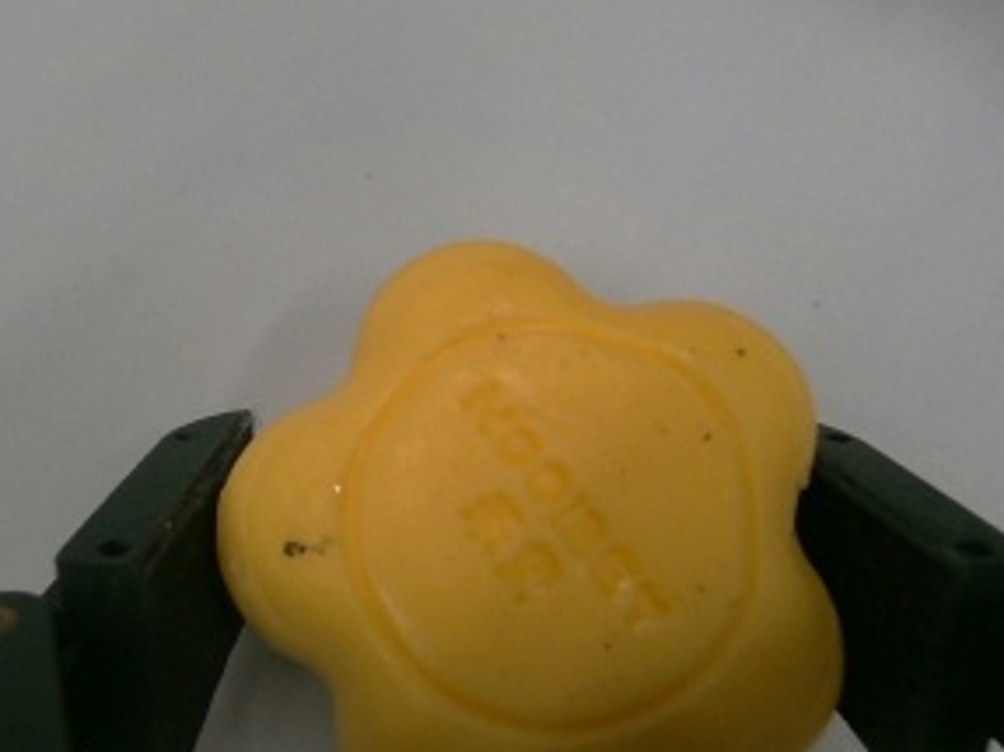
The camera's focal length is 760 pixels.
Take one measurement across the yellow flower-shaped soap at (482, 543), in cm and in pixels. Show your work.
Physical span ~ 5.3 cm
Endpoints: (227, 573), (793, 508)
Span in pixels = sqrt((793 - 227)**2 + (573 - 508)**2) = 570 px
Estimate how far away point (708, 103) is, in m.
0.124
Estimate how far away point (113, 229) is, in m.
0.119
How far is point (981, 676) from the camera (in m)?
0.066
